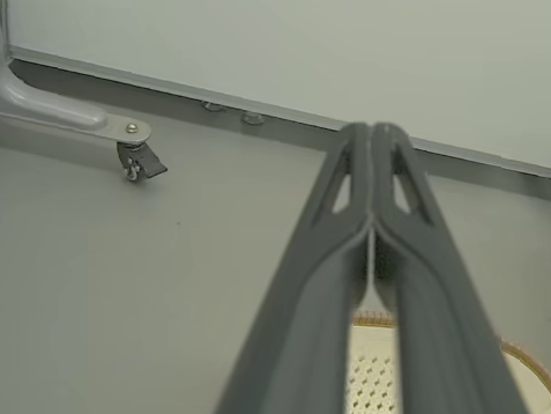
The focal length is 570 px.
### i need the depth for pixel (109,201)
0.776 metres.

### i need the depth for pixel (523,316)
0.771 metres.

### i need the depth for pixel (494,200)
0.941 metres.

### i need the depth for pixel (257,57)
0.812 metres.

